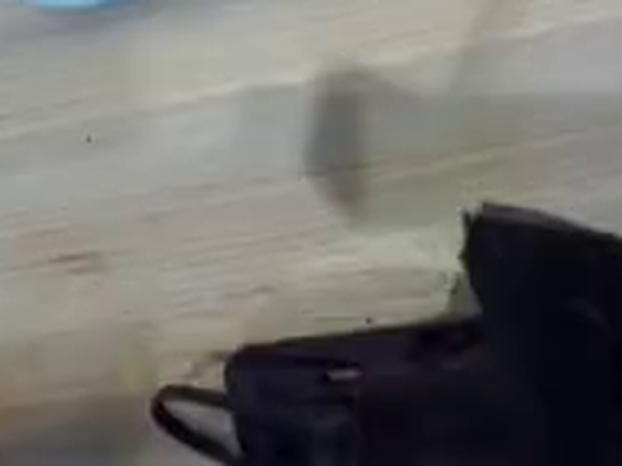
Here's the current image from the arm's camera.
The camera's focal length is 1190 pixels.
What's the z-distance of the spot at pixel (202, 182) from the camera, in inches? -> 17.8 in
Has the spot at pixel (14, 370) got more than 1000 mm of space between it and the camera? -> no
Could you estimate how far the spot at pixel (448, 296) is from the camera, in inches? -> 17.5 in
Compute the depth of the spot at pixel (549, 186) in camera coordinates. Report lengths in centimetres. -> 43.2 cm
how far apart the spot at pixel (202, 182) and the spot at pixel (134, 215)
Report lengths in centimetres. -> 3.1 cm
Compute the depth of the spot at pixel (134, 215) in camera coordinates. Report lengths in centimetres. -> 46.0 cm
